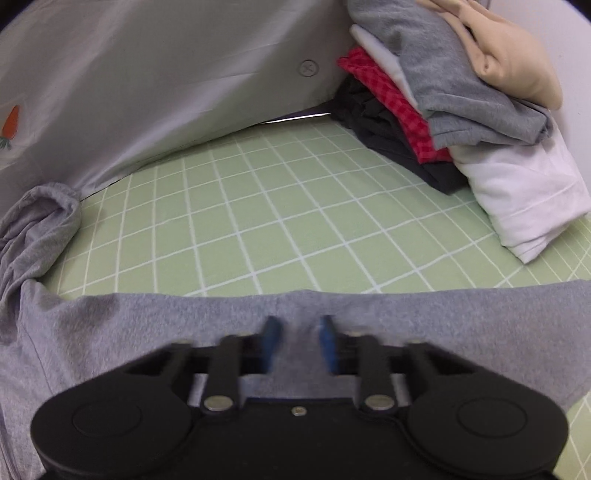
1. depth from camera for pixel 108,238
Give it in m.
Maybe 0.233 m.
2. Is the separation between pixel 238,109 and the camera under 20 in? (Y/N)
Y.
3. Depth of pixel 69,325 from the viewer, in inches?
It's 5.7 in away.
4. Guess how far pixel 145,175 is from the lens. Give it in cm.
Looks like 30.8 cm.
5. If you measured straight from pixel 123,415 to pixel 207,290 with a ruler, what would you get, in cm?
roughly 15.0 cm
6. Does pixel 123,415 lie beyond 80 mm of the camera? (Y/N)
N.
